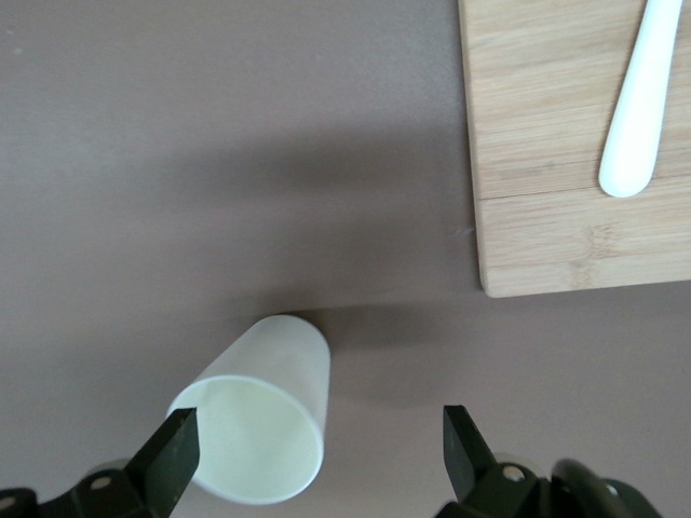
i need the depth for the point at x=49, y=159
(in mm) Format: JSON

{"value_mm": 247}

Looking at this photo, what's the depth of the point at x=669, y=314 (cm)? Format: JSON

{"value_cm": 23.3}

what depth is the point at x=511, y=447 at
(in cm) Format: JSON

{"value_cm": 27.4}

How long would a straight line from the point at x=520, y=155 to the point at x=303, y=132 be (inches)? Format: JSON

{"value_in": 4.4}

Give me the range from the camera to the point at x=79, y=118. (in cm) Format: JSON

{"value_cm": 23.6}

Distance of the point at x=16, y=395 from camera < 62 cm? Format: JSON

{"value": true}

